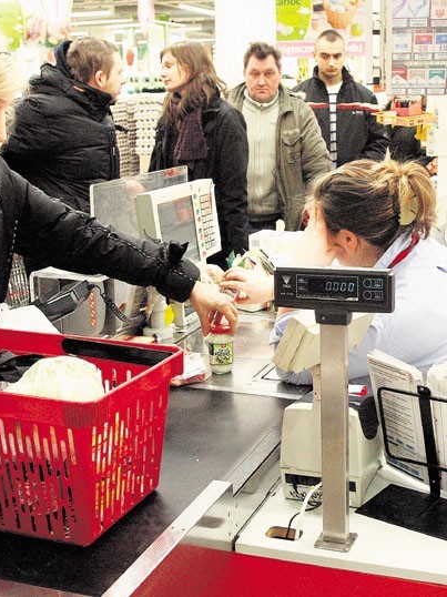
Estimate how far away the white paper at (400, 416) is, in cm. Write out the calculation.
Endpoints: (393, 357), (410, 475)
Real size ≈ 24.8 cm
Apparent size = sqrt((410 - 393)^2 + (475 - 357)^2) = 119 px
Focal length ≈ 870 px
Distance from the camera = focal length * real size / apparent size = 870 * 24.8 / 119 = 181.3 cm
